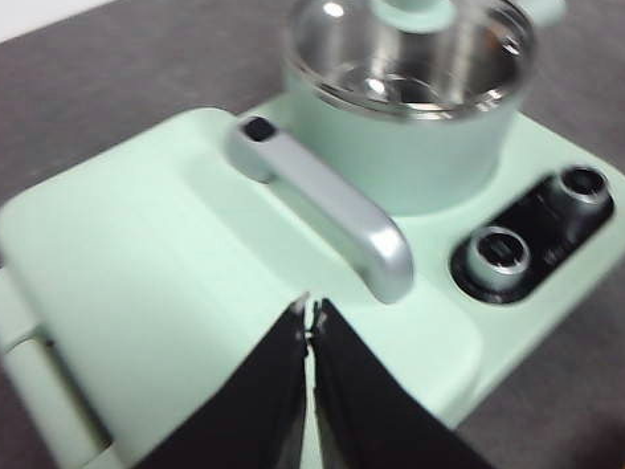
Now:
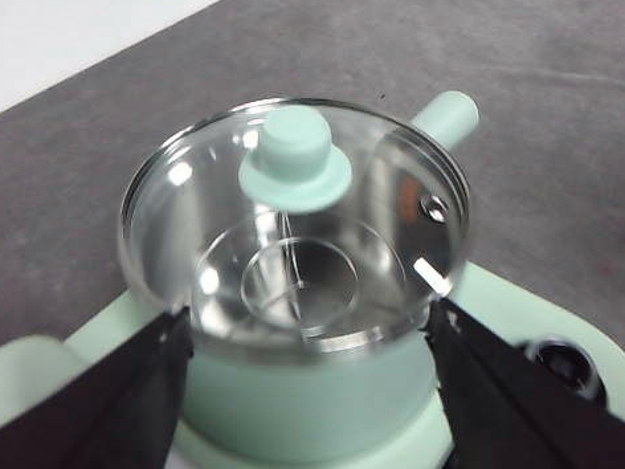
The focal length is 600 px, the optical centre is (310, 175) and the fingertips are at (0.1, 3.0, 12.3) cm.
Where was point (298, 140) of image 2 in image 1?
out of view
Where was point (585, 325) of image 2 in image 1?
[612, 167]
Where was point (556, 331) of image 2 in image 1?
[586, 162]
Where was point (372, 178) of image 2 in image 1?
[460, 39]
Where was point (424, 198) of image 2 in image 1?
[501, 39]
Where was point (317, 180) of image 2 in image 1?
[428, 13]
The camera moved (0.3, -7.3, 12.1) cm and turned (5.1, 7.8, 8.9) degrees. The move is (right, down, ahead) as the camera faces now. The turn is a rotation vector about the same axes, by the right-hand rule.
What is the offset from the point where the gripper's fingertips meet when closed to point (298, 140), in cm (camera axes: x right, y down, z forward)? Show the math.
In image 1: out of view, so can't triangulate
Depth ~ 24.2 cm
Right of the camera = (x - centre x) * depth / focal length = (298 - 310) * 24.2 / 600 = -0.5 cm
Down from the camera = (y - centre y) * depth / focal length = (140 - 175) * 24.2 / 600 = -1.4 cm
From the fingertips = (right, down, depth) - fingertips = (-0.5, -1.4, 24.2) - (0.1, 3.0, 12.3) = (-0.6, -4.4, 11.9) cm
Between the fingers? no
